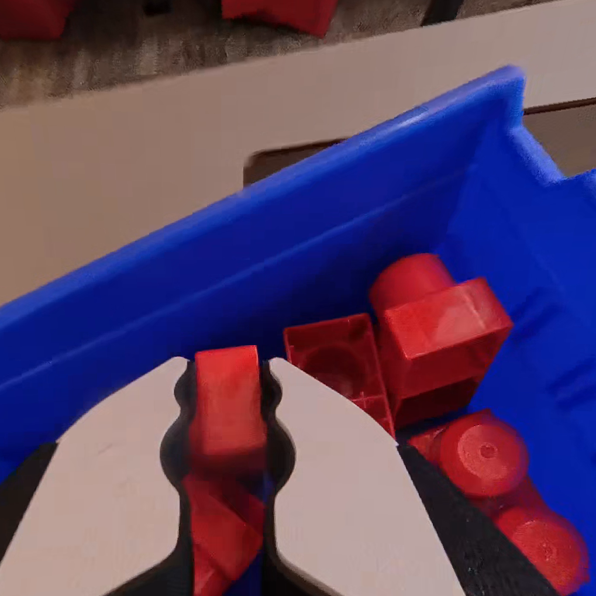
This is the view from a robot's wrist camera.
Operator: How far is point x=11, y=412 from where the picture was taken? Write numbers in words.
Robot: one hundred forty-eight millimetres
Operator: How far away from the viewer does point x=139, y=352 sit? Write numbers in words.
Robot: one hundred fifty-five millimetres
Operator: What is the depth value of point x=502, y=576? Write numbers in words.
Robot: sixty-seven millimetres
Operator: Less than 100 millimetres from the camera: is that where point x=83, y=568 is?
Robot: yes
Operator: Distance from point x=502, y=576 to point x=327, y=172? Write numbers in words.
Robot: ninety-nine millimetres
Operator: Who's farther from the camera here, point x=38, y=105 or point x=327, y=172?
Robot: point x=38, y=105
Operator: What depth would a depth sensor at the camera report for point x=483, y=590? Write numbers in words.
Robot: sixty-four millimetres
